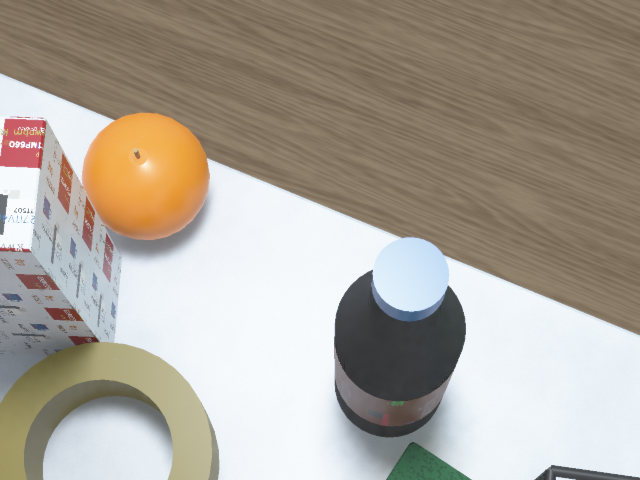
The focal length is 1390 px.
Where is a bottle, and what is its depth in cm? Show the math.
Position in the image: (397, 340)
Edges: (334, 337), (465, 337)
Size in the image = 465 - 334 = 131 px
Physical size ≈ 5.9 cm
Distance from the camera = focal length × physical size / size in the image = 1390 × 5.9 / 131 = 62.6 cm
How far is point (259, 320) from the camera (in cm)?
77.7
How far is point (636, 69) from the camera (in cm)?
180.5
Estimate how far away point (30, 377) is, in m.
0.718
